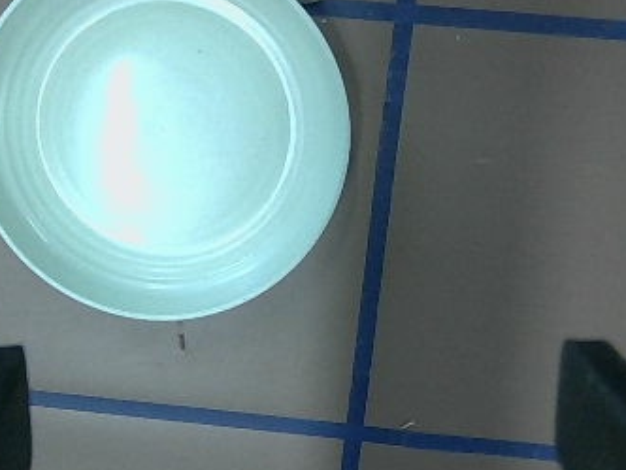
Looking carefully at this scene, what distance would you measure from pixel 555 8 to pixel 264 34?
0.15 metres

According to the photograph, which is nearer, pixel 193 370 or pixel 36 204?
pixel 36 204

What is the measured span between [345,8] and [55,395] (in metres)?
0.27

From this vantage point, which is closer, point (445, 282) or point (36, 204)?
point (36, 204)

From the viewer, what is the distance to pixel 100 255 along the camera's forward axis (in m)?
0.47

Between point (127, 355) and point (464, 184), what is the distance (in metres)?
0.21

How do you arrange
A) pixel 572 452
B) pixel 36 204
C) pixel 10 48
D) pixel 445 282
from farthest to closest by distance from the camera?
pixel 445 282, pixel 36 204, pixel 10 48, pixel 572 452

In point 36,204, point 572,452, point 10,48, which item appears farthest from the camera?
point 36,204

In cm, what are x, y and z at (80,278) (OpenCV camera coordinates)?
(-12.4, 2.3, 46.7)

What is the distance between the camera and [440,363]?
0.51 metres

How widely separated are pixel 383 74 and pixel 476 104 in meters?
0.05

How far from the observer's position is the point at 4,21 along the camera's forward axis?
0.42m

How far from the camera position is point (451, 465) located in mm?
527

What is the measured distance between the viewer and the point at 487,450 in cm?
52.4

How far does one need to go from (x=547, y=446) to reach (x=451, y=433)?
54mm

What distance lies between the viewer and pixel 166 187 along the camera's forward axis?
0.47 metres

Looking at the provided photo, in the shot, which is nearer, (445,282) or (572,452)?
(572,452)

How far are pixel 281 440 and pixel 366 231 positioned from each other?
0.13 metres

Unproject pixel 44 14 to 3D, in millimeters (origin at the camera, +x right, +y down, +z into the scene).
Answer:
(-136, -111, 428)

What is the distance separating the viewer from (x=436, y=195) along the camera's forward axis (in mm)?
479

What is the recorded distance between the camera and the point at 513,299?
0.50 metres

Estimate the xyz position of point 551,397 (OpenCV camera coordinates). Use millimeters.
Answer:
(131, 89, 515)

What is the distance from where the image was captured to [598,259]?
0.49 metres
